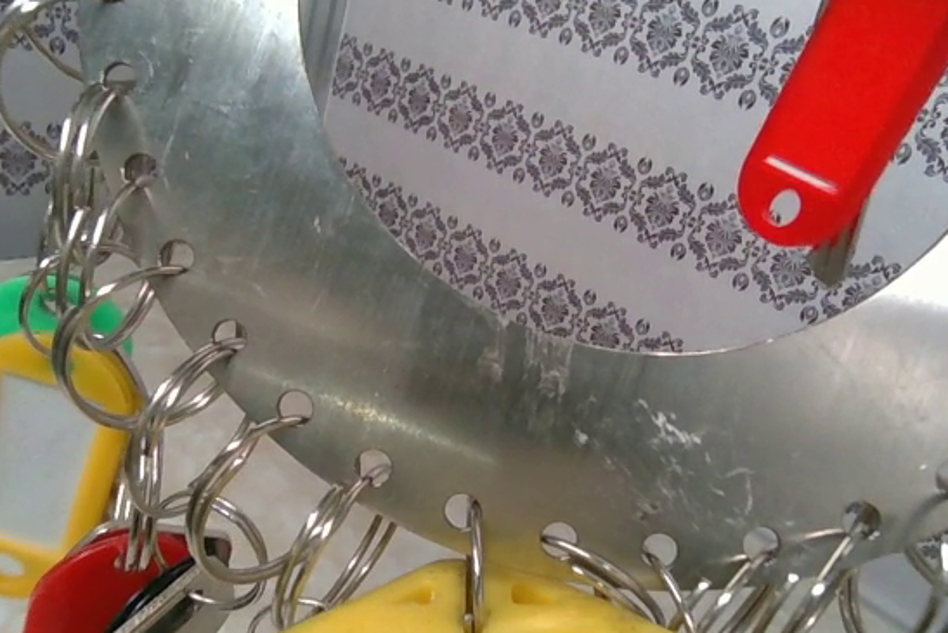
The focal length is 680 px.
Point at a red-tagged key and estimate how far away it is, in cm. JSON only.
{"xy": [905, 11], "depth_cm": 9.5}
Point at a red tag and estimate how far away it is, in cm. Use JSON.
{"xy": [84, 592], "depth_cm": 8.9}
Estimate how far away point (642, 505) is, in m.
0.08
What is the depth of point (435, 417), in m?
0.08
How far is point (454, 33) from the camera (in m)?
0.70
